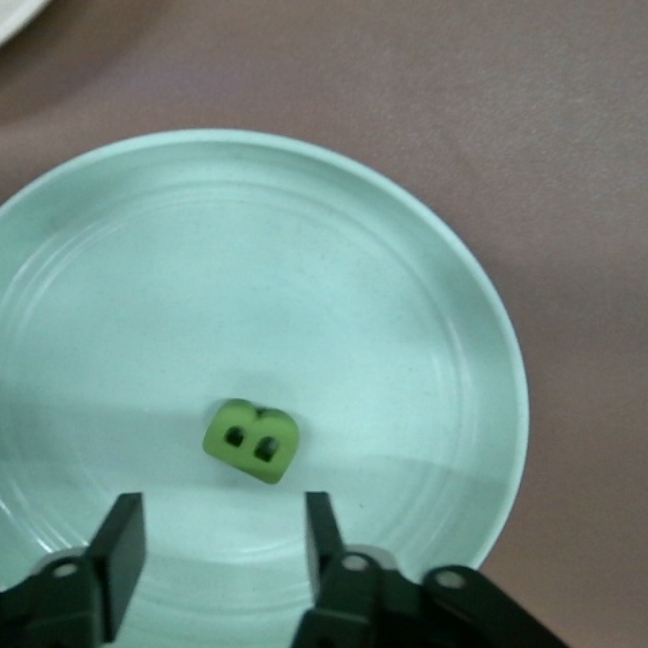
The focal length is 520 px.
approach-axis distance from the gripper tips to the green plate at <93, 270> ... 0.02m
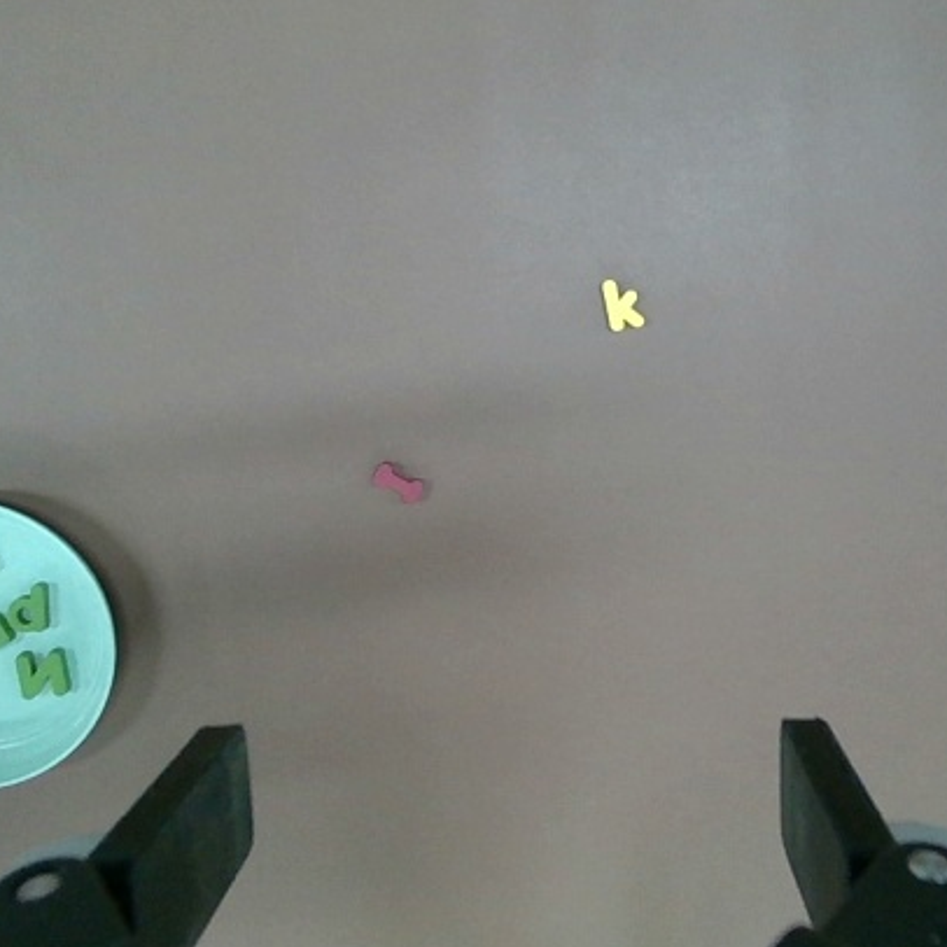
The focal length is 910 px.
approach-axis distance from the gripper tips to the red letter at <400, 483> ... 0.43m
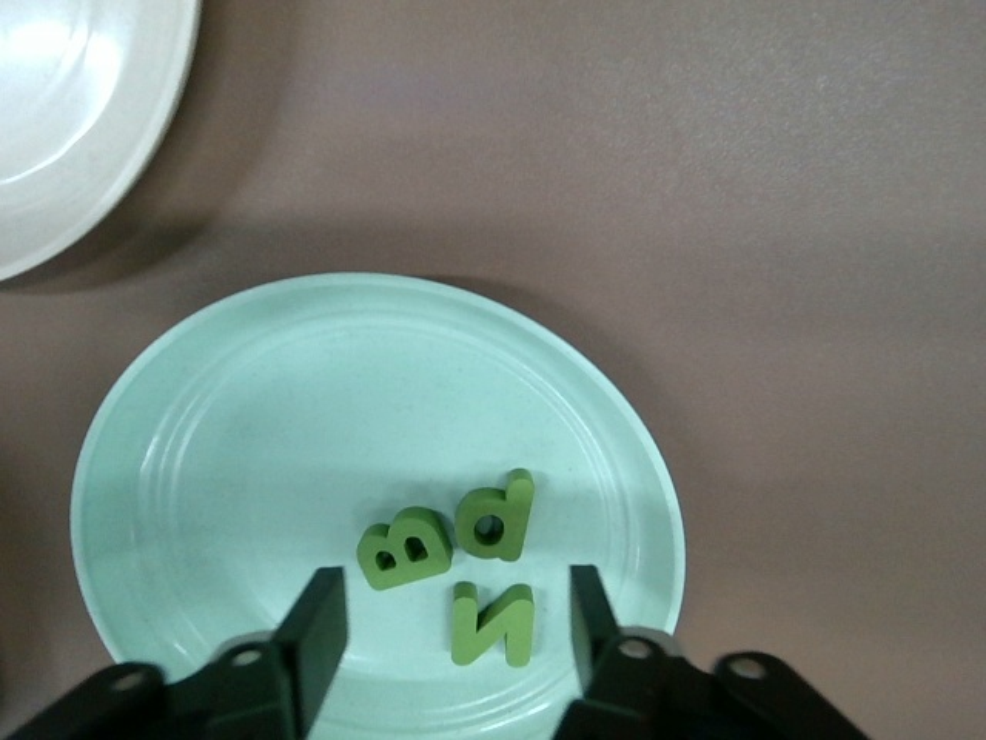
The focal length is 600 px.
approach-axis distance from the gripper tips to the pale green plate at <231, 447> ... 0.05m
